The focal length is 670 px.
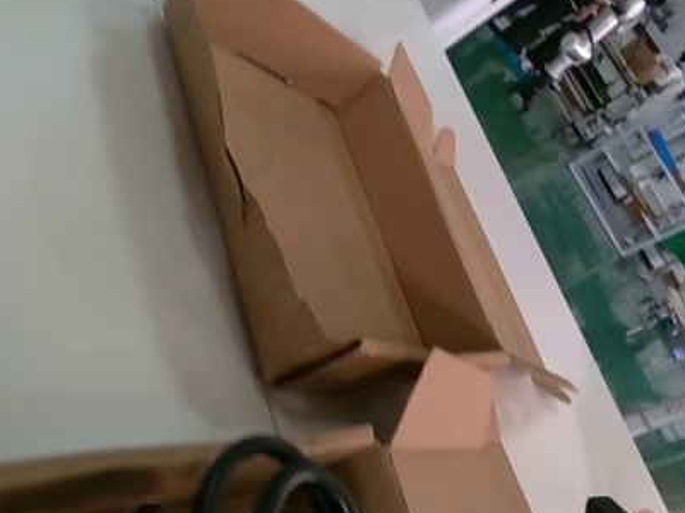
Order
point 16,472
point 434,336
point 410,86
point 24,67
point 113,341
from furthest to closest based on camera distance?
point 410,86 → point 434,336 → point 24,67 → point 113,341 → point 16,472

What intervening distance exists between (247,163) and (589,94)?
17.029 feet

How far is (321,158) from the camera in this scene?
0.470 metres

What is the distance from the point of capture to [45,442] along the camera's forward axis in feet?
0.721

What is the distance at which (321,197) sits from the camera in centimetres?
44.1

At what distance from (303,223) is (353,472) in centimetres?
17.5

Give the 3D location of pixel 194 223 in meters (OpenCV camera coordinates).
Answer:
(-0.074, -0.017, 0.337)

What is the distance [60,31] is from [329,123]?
0.742 feet

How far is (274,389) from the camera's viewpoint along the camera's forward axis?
12.57 inches

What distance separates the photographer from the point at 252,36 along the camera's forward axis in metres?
0.430

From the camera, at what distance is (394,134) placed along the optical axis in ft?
1.659

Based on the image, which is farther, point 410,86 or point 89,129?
point 410,86

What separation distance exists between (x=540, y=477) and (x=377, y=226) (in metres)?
0.228

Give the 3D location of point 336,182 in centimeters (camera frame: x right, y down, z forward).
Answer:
(-0.4, -5.2, 47.3)

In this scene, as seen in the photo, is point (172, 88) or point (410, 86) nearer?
point (172, 88)

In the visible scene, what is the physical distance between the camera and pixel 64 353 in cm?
24.2

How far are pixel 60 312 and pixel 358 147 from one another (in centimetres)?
31.0

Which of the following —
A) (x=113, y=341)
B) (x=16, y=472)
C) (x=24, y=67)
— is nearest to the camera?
(x=16, y=472)

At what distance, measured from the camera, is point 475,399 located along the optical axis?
0.383m

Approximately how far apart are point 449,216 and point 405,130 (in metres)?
0.073

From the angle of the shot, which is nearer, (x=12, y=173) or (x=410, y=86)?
(x=12, y=173)

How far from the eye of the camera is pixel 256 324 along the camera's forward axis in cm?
31.7

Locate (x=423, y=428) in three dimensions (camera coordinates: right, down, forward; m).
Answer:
(0.038, 0.081, 0.316)
